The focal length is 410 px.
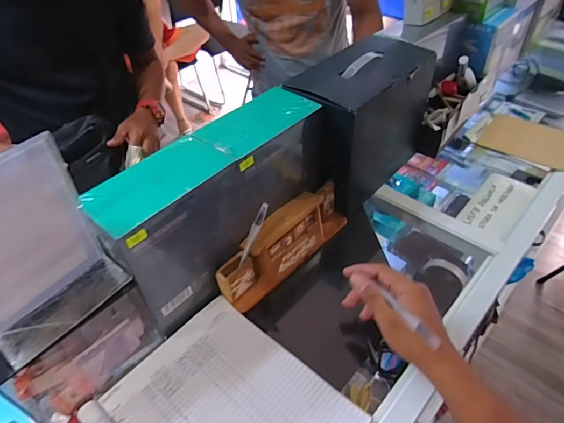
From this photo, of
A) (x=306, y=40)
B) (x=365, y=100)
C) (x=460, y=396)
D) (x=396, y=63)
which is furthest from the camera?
(x=306, y=40)

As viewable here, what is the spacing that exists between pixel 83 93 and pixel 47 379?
712mm

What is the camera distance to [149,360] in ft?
1.644

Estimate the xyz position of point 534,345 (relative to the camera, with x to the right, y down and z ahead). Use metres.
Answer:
(0.988, 0.523, 1.586)

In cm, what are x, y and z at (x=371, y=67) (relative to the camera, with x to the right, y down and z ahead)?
(13.5, -21.8, 61.2)

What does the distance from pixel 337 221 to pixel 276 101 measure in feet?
0.714

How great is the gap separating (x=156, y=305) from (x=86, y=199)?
14.9 centimetres

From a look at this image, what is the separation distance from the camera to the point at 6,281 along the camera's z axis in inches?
14.53

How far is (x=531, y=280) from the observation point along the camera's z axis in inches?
69.56

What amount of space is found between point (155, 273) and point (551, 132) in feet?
2.316

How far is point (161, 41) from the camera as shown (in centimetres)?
226.2

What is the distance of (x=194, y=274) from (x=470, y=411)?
1.147 ft

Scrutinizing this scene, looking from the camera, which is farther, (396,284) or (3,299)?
(396,284)

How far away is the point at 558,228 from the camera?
1966mm

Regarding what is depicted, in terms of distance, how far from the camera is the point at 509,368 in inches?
59.01

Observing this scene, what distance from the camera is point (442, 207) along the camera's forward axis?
1.073 m

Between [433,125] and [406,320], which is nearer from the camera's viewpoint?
[406,320]

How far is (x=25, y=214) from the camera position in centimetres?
34.7

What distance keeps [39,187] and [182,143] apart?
0.613 ft

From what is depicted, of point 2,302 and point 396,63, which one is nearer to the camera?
point 2,302

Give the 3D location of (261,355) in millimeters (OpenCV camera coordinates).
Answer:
(-26, 179, 501)

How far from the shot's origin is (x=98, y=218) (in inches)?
16.26

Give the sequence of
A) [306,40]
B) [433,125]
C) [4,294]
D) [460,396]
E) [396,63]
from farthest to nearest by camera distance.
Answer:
[306,40] → [433,125] → [396,63] → [460,396] → [4,294]
